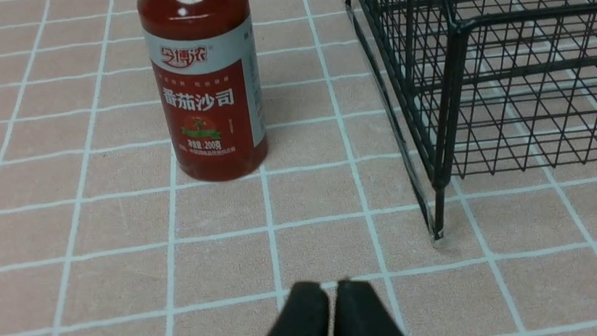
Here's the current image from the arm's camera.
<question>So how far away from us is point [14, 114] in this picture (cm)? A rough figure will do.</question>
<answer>41</answer>
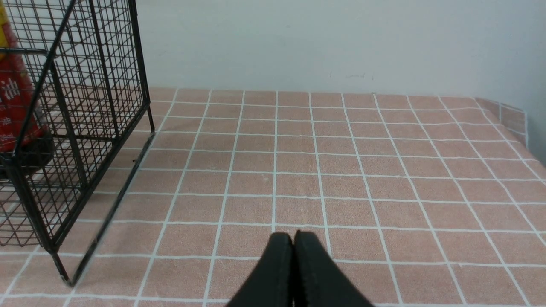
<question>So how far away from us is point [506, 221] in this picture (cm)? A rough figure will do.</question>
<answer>37</answer>
